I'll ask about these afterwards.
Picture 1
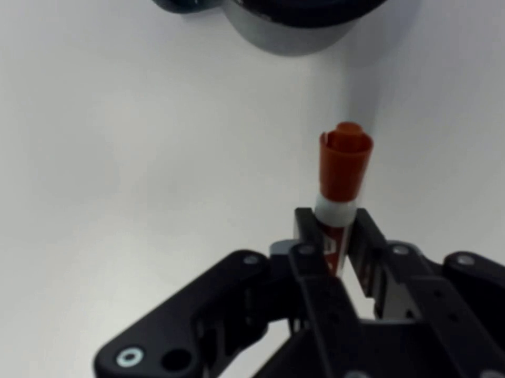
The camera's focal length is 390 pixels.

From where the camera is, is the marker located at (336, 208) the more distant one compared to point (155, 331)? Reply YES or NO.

YES

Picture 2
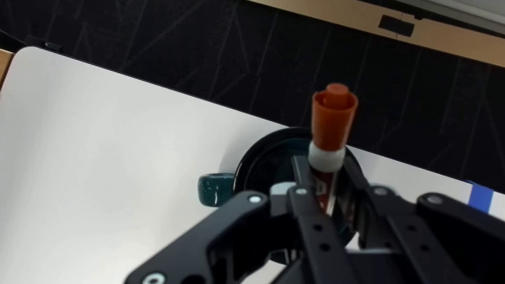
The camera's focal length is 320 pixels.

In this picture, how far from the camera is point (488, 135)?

About 1096 mm

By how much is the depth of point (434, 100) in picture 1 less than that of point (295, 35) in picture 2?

856 mm

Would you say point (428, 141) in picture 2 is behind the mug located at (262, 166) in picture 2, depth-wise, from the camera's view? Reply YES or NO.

YES

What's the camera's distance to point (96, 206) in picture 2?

About 331 mm

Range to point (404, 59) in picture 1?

About 253 mm

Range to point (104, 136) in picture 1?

About 258 mm

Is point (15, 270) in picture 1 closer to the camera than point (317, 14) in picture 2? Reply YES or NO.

YES

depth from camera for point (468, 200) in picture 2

About 335 mm

